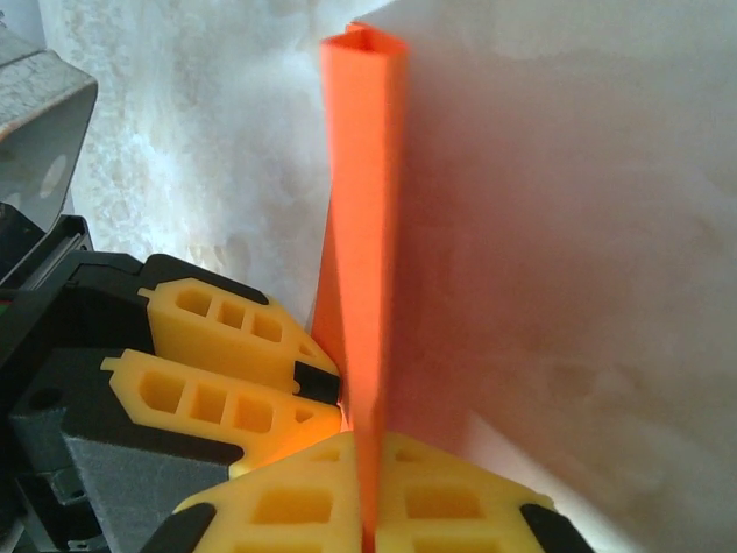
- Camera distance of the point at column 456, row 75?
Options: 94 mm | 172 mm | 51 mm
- 94 mm
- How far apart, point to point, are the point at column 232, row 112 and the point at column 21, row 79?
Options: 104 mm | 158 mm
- 104 mm
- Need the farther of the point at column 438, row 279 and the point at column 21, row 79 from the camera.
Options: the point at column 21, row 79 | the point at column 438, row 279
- the point at column 438, row 279
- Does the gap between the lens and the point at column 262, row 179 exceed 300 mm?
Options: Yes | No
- No
